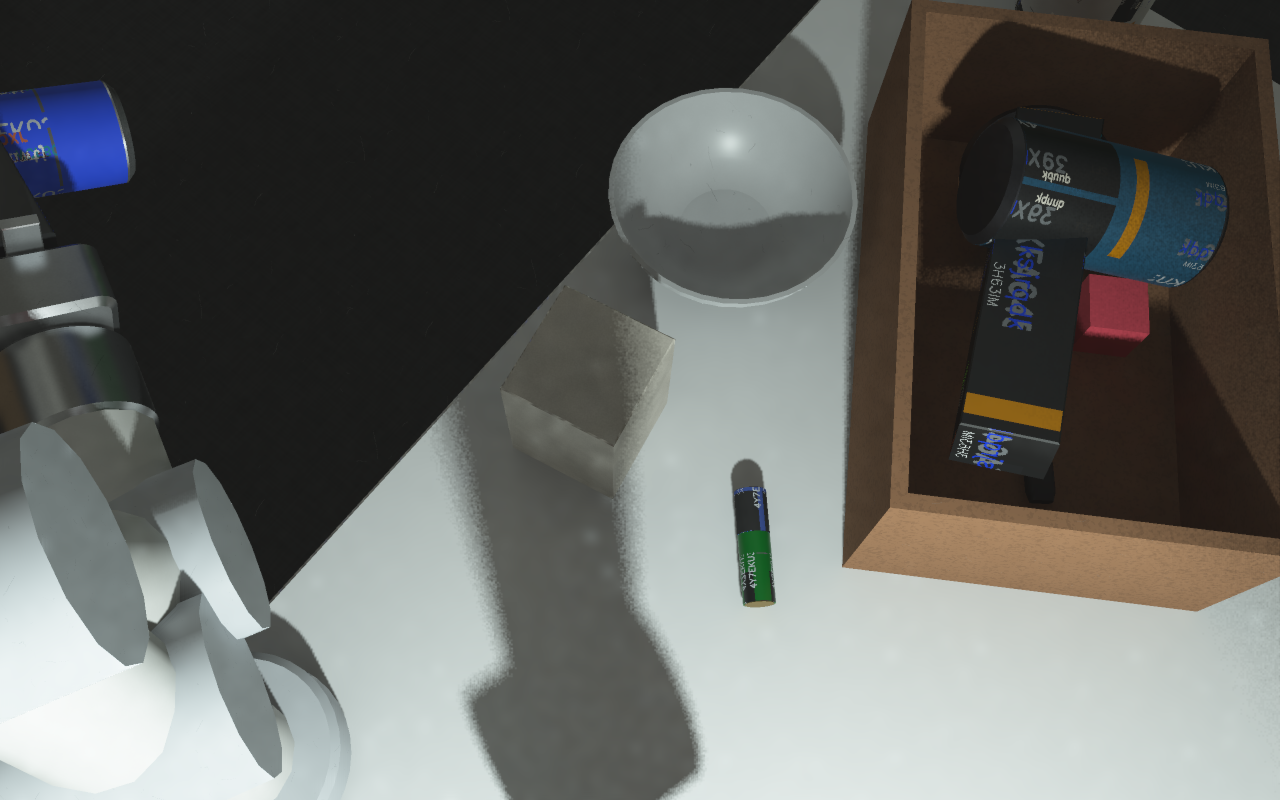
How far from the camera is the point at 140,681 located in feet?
1.325

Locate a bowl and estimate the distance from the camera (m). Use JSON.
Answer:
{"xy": [732, 197], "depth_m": 0.743}

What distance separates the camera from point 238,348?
1.456 m

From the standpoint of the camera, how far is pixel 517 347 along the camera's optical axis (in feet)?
2.315

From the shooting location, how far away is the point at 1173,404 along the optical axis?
700mm

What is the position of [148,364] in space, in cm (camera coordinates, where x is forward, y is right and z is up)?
(144.5, -60.6, 4.4)

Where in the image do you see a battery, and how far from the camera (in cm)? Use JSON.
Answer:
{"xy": [754, 547], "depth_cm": 64.6}

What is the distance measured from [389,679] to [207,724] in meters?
0.204

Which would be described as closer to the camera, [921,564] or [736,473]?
[921,564]

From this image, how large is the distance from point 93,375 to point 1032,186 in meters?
0.445

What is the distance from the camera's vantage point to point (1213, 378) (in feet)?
2.146

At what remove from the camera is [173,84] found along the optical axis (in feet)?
5.239

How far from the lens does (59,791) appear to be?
16.62 inches

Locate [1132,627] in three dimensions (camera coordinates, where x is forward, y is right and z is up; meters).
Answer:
(0.653, 0.275, -0.127)

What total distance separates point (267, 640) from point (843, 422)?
349 millimetres

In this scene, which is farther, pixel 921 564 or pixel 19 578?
pixel 921 564

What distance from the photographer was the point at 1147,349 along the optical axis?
0.713 metres

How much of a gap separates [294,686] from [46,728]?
0.754 ft

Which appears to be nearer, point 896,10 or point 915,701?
point 915,701
